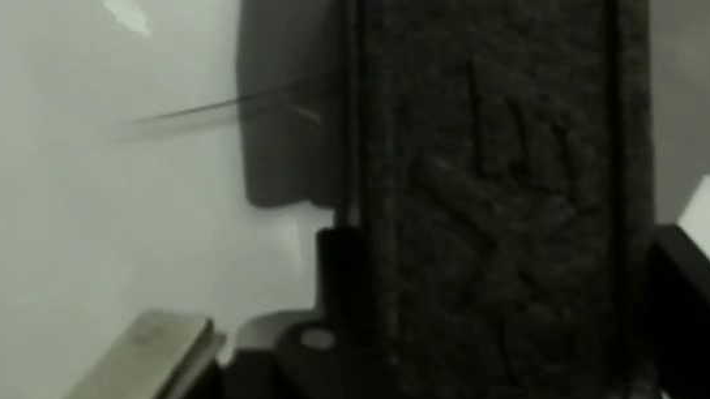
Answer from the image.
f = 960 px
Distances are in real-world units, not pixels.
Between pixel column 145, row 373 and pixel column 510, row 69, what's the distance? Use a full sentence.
The distance of pixel column 145, row 373 from pixel column 510, row 69 is about 8.5 centimetres.
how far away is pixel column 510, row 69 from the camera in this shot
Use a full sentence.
The depth of pixel column 510, row 69 is 16.5 centimetres.
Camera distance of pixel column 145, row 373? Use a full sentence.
Along the camera's viewing axis, pixel column 145, row 373 is 11.2 centimetres out.
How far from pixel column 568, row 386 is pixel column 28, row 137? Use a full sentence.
The distance separating pixel column 28, row 137 and pixel column 568, row 386 is roughly 11.9 centimetres.
